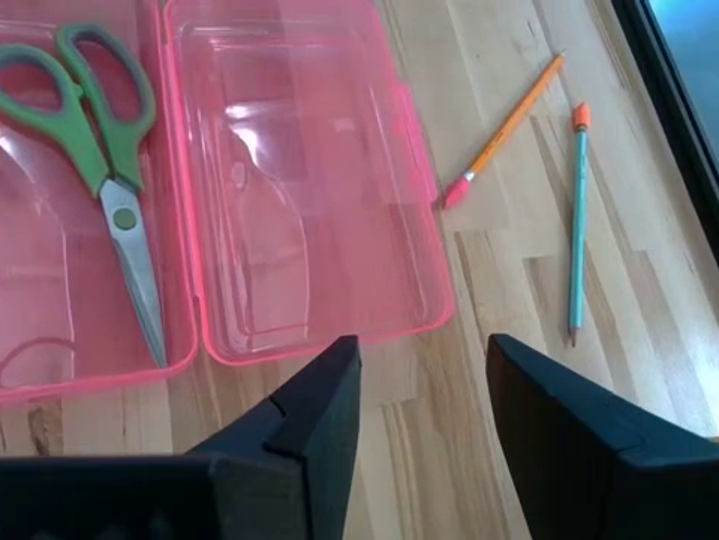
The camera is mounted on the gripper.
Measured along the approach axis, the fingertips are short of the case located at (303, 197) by 0.192 m.
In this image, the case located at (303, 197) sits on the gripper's left.
